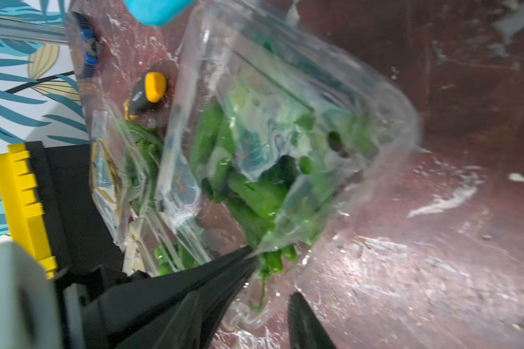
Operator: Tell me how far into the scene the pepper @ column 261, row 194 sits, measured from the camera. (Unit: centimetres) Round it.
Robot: Its depth is about 14 centimetres.
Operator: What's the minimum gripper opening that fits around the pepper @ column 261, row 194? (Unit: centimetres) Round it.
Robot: 2 centimetres, roughly.
